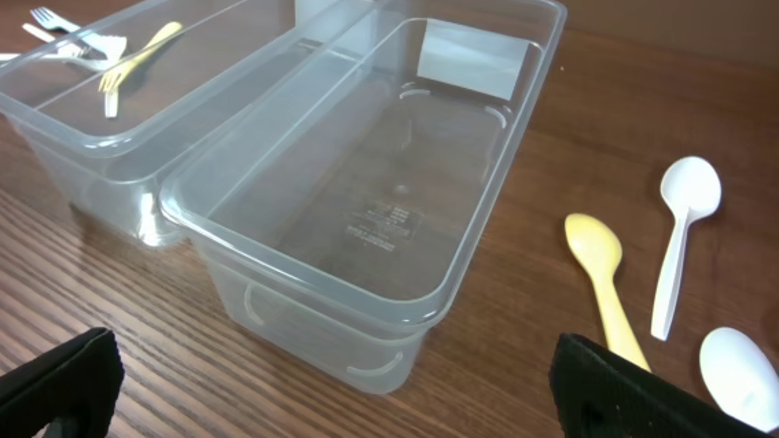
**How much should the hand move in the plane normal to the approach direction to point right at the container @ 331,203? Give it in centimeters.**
left by 0.4 / down by 7.2

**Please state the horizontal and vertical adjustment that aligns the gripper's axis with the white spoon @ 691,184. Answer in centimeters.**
right by 25.3 / down by 5.7

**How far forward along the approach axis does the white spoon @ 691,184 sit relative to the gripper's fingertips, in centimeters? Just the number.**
21.9

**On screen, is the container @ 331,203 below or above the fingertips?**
above

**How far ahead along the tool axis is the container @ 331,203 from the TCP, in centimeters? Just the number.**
21.7

